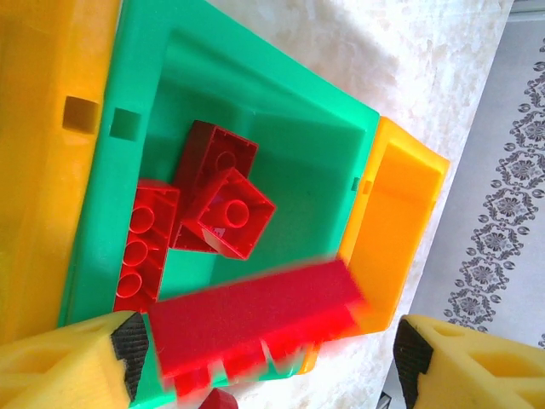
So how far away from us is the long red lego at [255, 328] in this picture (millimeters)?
97 millimeters
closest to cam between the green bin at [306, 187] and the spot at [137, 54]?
the spot at [137, 54]
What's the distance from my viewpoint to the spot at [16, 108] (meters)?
0.091 meters
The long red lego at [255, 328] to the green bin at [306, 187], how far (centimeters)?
8.9 centimeters
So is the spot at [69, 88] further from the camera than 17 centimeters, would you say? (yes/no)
no
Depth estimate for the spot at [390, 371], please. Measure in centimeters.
64.4 centimeters
